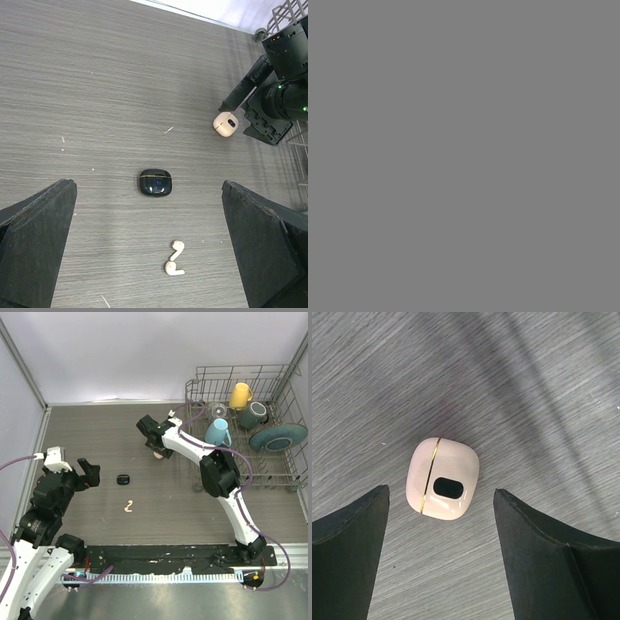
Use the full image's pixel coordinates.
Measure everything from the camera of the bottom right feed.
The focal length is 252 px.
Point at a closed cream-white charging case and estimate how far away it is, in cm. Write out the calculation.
Position in the image: (442, 478)
Edges: (432, 517), (451, 440)
Span in the image = √((451 − 432)² + (517 − 440)²) = 79 px
Physical span ≈ 5.2 cm
Depth = focal length × physical span ÷ span in the image = 252 × 5.2 ÷ 79 = 16.6 cm
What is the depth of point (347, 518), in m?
0.097
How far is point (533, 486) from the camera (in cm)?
17.2
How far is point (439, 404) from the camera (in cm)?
16.6
